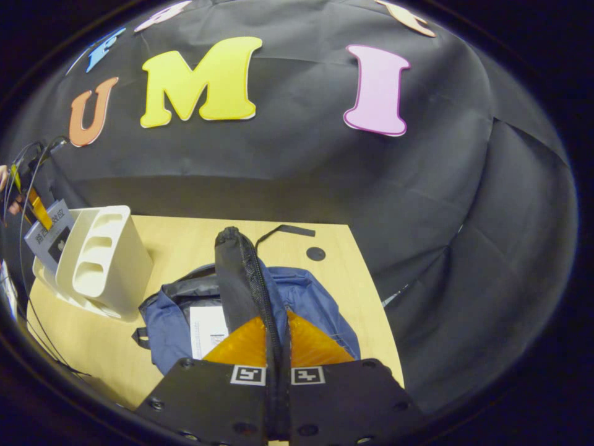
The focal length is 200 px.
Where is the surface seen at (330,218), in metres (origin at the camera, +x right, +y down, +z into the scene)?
(0.110, -0.017, 0.670)

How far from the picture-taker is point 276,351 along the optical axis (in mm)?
86

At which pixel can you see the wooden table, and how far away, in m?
(175, 241), 0.548 m

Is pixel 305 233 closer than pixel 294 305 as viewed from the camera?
No

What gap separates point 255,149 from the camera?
49.9 centimetres

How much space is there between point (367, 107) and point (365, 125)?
2.29 inches

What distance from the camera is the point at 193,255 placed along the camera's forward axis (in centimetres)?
51.0

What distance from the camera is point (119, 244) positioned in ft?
0.96

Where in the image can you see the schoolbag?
[311, 303]

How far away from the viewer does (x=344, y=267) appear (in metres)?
0.53

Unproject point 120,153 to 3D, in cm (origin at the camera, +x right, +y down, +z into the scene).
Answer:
(-57.6, -29.3, 45.3)

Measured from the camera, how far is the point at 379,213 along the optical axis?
62.5cm

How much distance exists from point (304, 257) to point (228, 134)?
16.97 inches

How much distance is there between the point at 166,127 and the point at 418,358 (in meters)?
1.39

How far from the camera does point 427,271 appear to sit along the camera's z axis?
73.9cm

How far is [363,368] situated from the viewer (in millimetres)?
61

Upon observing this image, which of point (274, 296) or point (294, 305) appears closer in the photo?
point (274, 296)

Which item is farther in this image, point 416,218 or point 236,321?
point 416,218

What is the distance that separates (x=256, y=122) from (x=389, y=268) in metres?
0.75
